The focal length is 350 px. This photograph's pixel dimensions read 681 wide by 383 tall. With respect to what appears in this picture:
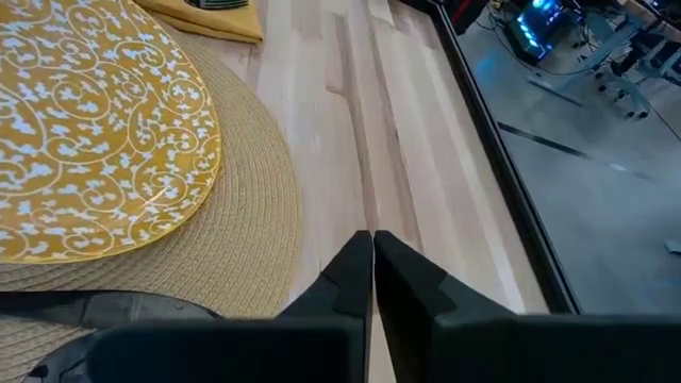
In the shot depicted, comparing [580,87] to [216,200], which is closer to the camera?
[216,200]

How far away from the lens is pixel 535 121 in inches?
99.64

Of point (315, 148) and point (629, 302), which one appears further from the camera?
point (629, 302)

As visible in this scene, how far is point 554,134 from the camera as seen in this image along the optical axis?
254.9 cm

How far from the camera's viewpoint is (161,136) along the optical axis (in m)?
0.25

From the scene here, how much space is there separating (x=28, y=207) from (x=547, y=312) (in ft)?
1.36

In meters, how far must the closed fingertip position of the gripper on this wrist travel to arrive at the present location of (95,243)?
0.16

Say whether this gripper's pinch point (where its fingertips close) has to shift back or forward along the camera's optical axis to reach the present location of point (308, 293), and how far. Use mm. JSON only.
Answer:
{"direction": "back", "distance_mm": 42}

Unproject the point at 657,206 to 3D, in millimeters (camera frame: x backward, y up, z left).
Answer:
(-2580, -108, -2410)

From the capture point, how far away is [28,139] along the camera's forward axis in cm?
20.8

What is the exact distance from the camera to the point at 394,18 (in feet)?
1.88

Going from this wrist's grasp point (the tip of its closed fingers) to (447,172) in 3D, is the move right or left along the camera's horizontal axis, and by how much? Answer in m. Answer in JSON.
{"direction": "right", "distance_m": 0.113}

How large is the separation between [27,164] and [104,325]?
106 millimetres

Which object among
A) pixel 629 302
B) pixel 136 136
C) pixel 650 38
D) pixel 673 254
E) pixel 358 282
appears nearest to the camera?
pixel 358 282

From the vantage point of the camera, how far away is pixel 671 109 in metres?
3.41

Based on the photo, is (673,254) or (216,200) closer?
(216,200)

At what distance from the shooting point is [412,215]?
0.33m

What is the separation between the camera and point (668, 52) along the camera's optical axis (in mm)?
2898

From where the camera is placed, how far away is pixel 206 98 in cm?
28.4

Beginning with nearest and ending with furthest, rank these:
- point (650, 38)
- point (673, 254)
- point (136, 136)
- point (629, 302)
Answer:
point (136, 136), point (629, 302), point (673, 254), point (650, 38)

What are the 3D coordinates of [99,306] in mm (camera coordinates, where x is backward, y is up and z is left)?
(-186, -62, 129)

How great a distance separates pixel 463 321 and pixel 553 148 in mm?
2830

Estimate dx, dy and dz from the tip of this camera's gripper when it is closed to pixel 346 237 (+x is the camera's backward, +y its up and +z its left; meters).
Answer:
(-0.170, -0.018, 0.003)

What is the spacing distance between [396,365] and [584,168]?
294.2 cm

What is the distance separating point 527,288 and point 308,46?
1.193 ft

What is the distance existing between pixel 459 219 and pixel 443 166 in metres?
0.07

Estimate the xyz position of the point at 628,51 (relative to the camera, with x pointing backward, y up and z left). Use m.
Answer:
(-2.995, 1.234, -2.547)
